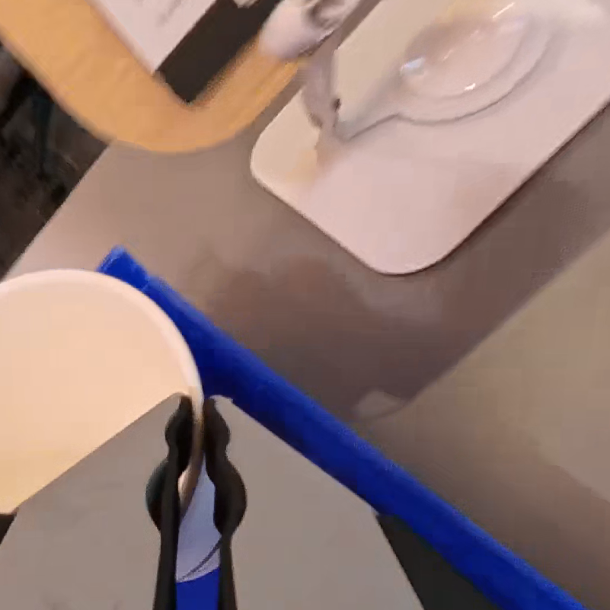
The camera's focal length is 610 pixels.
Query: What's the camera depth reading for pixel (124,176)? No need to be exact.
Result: 0.49 m.
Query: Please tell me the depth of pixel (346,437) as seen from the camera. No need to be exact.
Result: Looks like 0.20 m.
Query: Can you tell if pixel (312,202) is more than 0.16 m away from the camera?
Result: Yes
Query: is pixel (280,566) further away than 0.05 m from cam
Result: Yes
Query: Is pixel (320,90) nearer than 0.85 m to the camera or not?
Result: Yes
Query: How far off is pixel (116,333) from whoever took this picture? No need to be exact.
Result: About 0.15 m.
